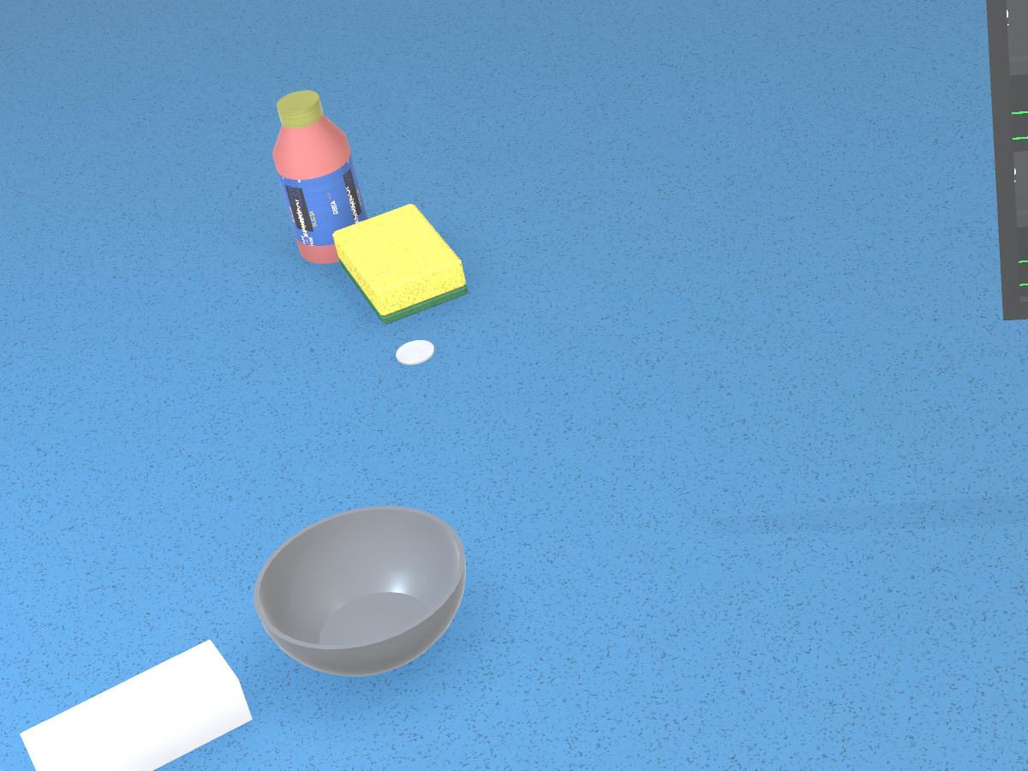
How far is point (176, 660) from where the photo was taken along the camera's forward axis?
1.110m

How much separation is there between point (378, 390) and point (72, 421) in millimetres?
208

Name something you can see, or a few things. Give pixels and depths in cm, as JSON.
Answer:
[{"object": "coin", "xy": [415, 352], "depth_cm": 136.5}, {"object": "bottle", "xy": [315, 176], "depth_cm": 144.1}]

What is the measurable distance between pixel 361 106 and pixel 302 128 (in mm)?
245

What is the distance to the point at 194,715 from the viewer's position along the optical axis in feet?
3.565

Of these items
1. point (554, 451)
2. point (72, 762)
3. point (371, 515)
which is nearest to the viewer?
point (72, 762)

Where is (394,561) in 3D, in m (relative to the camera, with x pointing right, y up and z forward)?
(-0.067, -0.099, 1.170)

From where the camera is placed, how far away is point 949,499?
1.153 m

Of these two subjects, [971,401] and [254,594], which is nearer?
[254,594]

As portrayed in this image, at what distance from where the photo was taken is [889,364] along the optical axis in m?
1.264

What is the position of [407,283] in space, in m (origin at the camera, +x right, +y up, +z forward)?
(-0.071, 0.068, 1.392)

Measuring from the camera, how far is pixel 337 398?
4.399 feet

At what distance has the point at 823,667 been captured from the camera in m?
1.064

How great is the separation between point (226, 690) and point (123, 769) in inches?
2.59

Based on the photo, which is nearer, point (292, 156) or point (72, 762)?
point (72, 762)

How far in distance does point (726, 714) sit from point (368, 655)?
186 mm

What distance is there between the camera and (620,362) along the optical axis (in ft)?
4.320

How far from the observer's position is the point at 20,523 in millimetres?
1292
